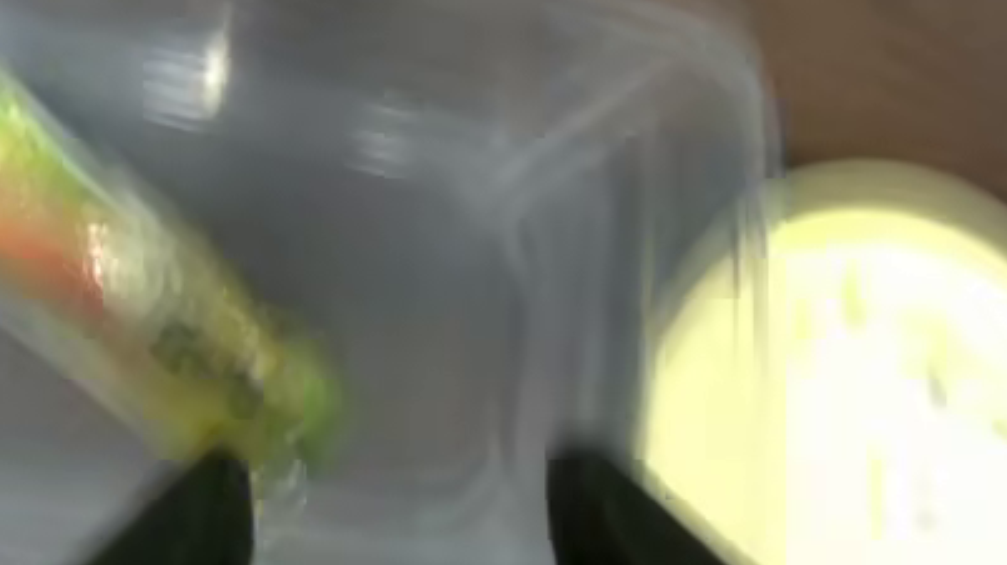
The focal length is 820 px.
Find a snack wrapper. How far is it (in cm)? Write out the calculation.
Location: (84, 290)
Edge pixels: (49, 362), (172, 220)
Size in the image = sqrt((172 - 49)**2 + (362 - 220)**2) = 188 px
Physical size ~ 5.0 cm
Distance = focal length * physical size / size in the image = 820 * 5.0 / 188 = 21.8 cm
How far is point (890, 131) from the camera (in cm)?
29.3
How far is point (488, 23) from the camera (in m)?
0.274
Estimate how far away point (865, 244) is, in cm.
27.0
